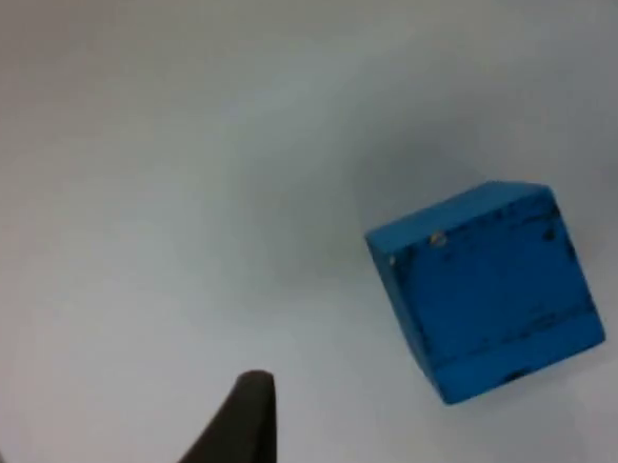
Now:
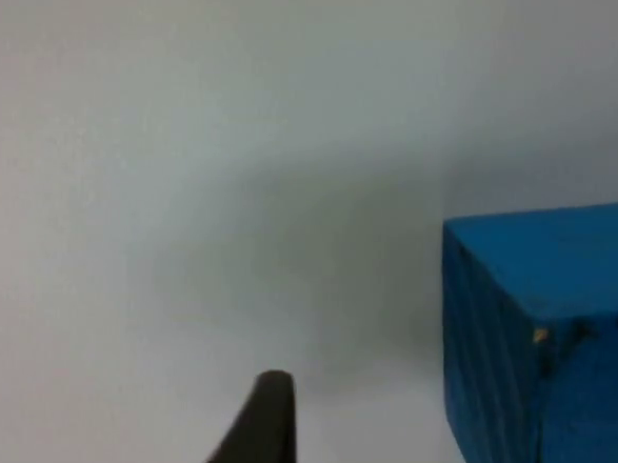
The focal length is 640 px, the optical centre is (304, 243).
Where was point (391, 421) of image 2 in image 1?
[389, 367]
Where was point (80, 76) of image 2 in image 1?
[149, 219]
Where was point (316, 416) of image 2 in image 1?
[341, 377]
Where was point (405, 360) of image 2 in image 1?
[382, 324]
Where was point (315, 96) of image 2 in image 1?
[272, 188]
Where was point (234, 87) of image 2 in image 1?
[228, 198]
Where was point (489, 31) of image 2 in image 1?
[351, 125]
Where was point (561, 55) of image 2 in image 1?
[396, 123]
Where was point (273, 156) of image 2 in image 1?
[261, 227]
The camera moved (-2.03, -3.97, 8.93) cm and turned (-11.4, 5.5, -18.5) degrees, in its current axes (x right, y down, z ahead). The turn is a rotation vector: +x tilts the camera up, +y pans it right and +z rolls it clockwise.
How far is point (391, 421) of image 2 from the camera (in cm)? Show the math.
In image 1: (389, 367)
Lens distortion: small
Without the rotation = (389, 367) rotated by (11.4, -5.5, 18.5) degrees = (304, 250)
Shift in y = 250 - 421 = -171 px
Pixels from centre = 250 - 243 = 7 px
Depth = (focal length * move down - pixels from centre * move ahead) / shift = (640 * (-3.97) - 7 * 8.93) / (-171) = (-2540.8 - 62.51) / (-171) = -2603.31 / (-171) = 15.2 cm
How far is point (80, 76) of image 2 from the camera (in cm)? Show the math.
In image 1: (149, 219)
Lens distortion: small
Without the rotation = (149, 219) rotated by (11.4, -5.5, 18.5) degrees = (114, 26)
Shift in y = 26 - 76 = -50 px
Pixels from centre = 26 - 243 = -217 px
Depth = (focal length * move down - pixels from centre * move ahead) / shift = (640 * (-3.97) - (-217) * 8.93) / (-50) = (-2540.8 - (-1937.81)) / (-50) = -602.99 / (-50) = 12.1 cm
